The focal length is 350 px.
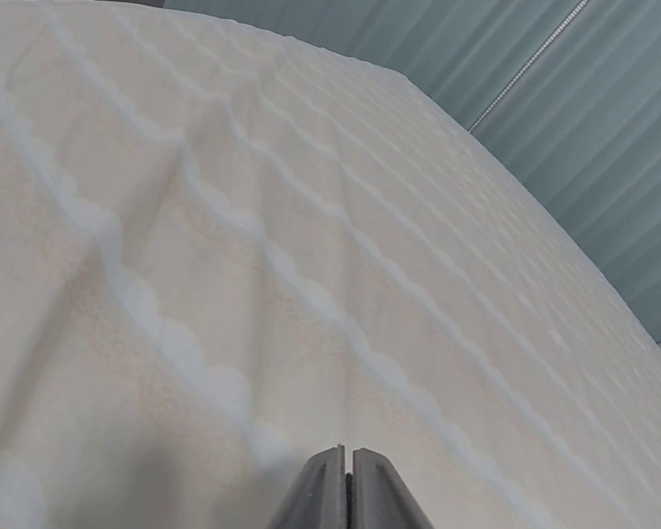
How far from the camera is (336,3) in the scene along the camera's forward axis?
1.298 meters

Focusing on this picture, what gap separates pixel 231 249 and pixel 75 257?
0.243 feet

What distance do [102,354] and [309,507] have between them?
9.1 cm

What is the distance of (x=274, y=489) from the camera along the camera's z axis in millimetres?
111

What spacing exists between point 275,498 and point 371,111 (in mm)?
502

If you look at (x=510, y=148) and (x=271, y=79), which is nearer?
(x=271, y=79)

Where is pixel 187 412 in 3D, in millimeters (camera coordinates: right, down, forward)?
(-52, 53, 114)

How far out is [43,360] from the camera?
3.75 inches

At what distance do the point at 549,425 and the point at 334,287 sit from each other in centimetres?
20.8

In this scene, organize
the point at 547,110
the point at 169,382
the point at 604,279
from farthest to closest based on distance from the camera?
the point at 547,110
the point at 604,279
the point at 169,382

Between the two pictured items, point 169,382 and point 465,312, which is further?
point 465,312

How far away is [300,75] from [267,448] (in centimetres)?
45.7

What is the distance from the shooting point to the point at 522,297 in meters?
0.353

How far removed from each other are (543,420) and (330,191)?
0.809 feet

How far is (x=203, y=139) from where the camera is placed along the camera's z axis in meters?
0.225

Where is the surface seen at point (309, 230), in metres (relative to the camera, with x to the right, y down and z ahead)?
(-0.014, -0.022, 0.221)

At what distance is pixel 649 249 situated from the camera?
41.76 inches

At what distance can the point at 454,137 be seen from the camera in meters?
0.745

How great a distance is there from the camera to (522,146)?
1.169 m

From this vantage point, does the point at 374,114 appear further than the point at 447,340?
Yes

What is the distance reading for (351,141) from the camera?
0.366m

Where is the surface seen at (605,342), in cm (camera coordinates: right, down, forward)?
(44.7, 12.3, 45.8)

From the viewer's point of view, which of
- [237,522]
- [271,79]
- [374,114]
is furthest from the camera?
[374,114]
